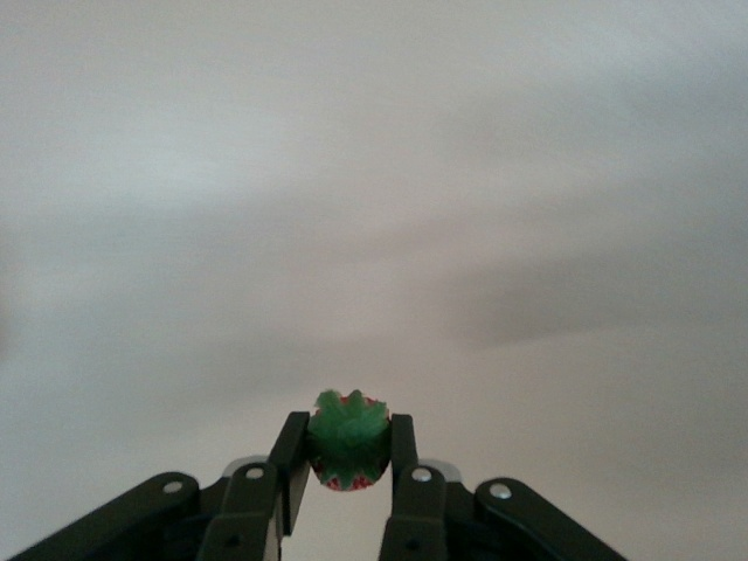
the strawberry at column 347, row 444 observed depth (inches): 6
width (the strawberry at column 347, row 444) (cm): 3
